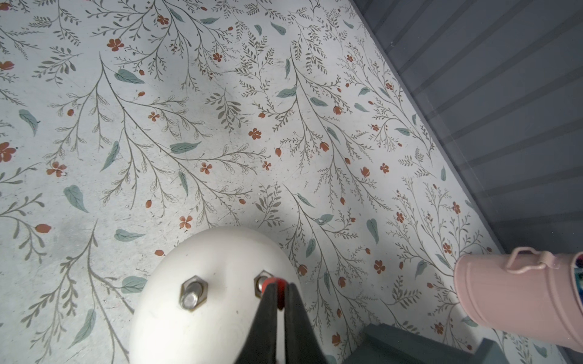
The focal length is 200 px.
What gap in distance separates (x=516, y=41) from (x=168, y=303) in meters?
0.511

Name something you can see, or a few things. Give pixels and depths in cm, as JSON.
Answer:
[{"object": "bare screw", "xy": [191, 296], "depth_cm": 10.2}, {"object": "red sleeve", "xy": [278, 282], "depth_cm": 9.4}]

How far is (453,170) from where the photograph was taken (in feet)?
1.256

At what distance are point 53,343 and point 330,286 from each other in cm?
25.7

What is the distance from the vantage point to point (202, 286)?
0.359 feet

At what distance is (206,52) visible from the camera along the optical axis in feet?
0.990

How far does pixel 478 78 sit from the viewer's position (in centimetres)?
34.4

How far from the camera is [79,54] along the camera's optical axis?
246 millimetres

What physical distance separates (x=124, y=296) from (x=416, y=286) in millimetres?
346

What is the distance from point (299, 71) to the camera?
346mm

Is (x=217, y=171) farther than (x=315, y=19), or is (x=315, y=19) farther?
(x=315, y=19)

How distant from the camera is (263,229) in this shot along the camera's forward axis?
0.804 ft

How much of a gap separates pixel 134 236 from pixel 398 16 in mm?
571

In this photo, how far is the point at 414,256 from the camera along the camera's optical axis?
0.296 m

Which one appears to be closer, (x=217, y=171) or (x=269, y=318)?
(x=269, y=318)

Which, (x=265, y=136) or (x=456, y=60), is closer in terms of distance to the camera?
(x=265, y=136)

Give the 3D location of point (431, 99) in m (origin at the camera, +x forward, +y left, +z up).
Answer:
(0.412, -0.301, 0.150)

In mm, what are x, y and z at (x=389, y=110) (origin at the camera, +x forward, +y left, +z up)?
(381, -199, 119)
